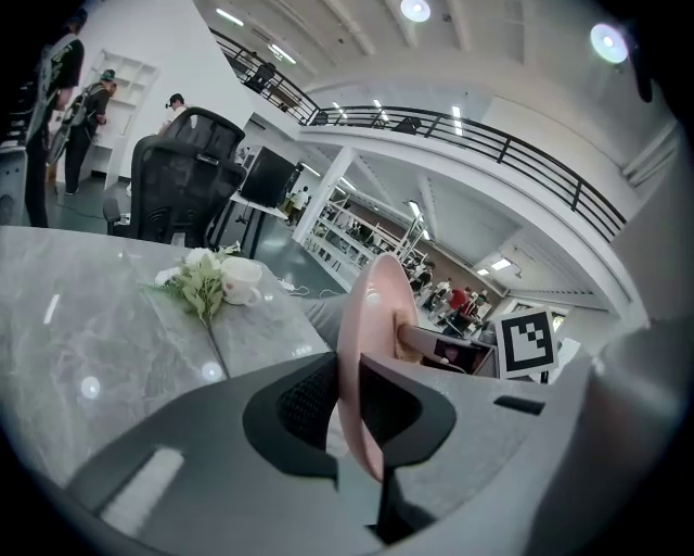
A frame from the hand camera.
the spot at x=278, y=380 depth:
0.07 meters
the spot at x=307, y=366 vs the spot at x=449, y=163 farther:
the spot at x=449, y=163
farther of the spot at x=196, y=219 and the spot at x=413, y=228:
the spot at x=413, y=228
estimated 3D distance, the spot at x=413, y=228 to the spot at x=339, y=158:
2.23 meters
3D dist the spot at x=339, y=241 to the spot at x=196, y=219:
3.15 meters
